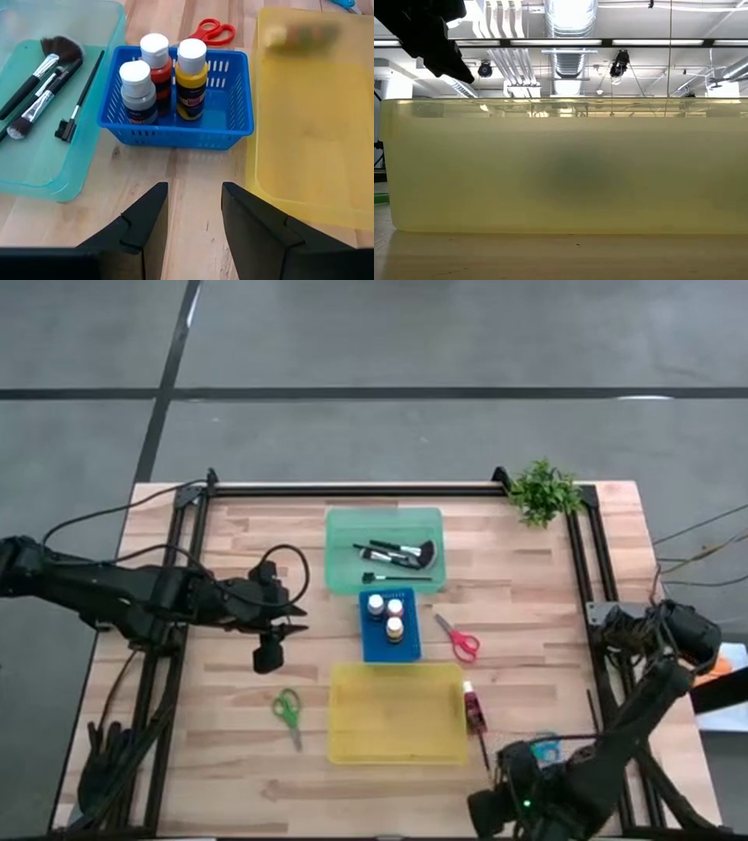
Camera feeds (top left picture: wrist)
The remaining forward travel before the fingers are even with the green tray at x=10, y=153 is 18 centimetres.
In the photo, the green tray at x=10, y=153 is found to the left of the gripper.
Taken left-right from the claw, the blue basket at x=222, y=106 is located 5 centimetres right.
